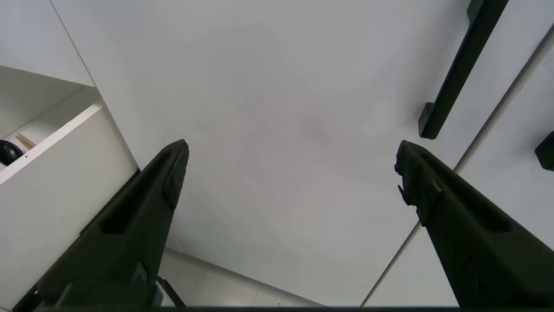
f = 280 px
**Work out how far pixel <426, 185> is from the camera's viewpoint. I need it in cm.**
about 9.8 cm

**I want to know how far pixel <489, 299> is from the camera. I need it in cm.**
about 6.9 cm

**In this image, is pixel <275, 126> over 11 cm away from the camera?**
yes

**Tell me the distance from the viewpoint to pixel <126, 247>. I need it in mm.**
about 69 mm

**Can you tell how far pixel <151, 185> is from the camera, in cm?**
about 9.1 cm

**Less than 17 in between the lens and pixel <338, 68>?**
yes

